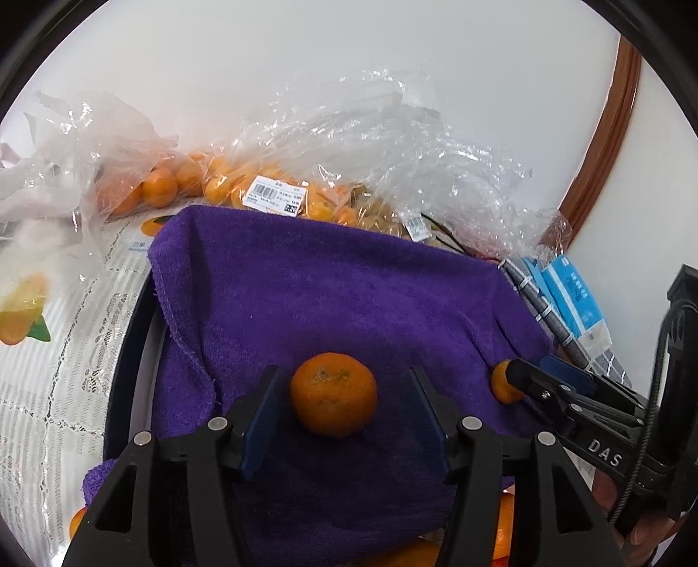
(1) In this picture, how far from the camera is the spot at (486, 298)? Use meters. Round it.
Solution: 0.25 meters
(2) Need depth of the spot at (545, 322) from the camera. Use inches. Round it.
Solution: 10 inches
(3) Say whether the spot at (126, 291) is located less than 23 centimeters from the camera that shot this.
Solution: yes
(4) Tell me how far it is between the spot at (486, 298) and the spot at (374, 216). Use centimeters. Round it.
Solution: 15 centimeters
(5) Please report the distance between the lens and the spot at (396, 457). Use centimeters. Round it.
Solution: 13 centimeters
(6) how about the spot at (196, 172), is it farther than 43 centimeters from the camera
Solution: no
